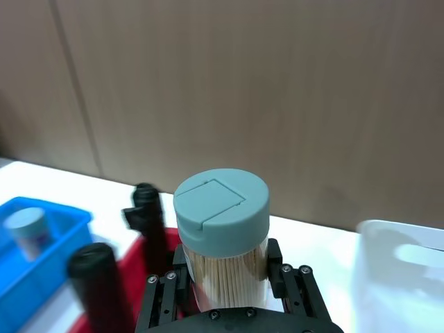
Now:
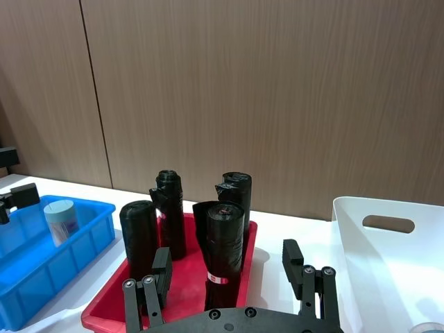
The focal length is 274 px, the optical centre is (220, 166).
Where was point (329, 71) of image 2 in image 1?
[366, 46]
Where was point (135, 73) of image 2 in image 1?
[114, 46]
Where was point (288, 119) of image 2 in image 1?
[305, 109]
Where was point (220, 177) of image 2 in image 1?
hidden
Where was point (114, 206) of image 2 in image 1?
[90, 215]
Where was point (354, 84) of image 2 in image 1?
[400, 65]
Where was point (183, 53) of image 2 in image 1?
[171, 20]
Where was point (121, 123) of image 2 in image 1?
[104, 106]
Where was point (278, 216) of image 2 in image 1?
[288, 222]
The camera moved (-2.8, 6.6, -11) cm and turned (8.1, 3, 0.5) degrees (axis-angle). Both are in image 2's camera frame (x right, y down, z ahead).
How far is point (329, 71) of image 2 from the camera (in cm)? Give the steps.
Same point in image 1: (366, 46)
Lens distortion: small
Corrected for the turn = (366, 46) rotated by (-8.1, -3, -0.5) degrees = (341, 91)
Shift in y = 91 - 71 = 20 px
Pixels from centre = 91 - 166 = -75 px
Depth = (focal length * move down - pixels from centre * move ahead) / shift = (274 * 6.6 - (-75) * (-11)) / 20 = (1808.4 - 825) / 20 = 983.4 / 20 = 49.2 cm
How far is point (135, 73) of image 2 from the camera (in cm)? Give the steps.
Same point in image 1: (114, 46)
Lens distortion: small
Corrected for the turn = (114, 46) rotated by (-8.1, -3, -0.5) degrees = (102, 89)
Shift in x = 102 - 135 = -33 px
Pixels from centre = 102 - 220 = -118 px
Depth = (focal length * move right - pixels from centre * move ahead) / shift = (274 * (-2.8) - (-118) * (-11)) / (-33) = (-767.2 - 1298) / (-33) = -2065.2 / (-33) = 62.6 cm
